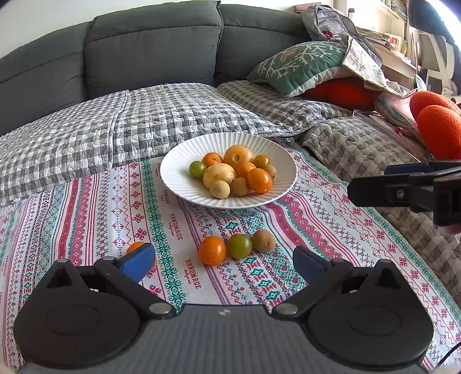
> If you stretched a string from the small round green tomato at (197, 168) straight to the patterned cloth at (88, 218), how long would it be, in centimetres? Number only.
19.1
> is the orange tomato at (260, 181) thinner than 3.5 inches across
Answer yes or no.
yes
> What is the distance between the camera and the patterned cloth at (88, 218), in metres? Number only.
0.284
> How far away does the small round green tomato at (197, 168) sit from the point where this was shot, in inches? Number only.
12.9
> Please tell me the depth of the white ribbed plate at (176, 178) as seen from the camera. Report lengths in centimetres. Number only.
31.7
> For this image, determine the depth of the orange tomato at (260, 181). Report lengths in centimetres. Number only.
28.2
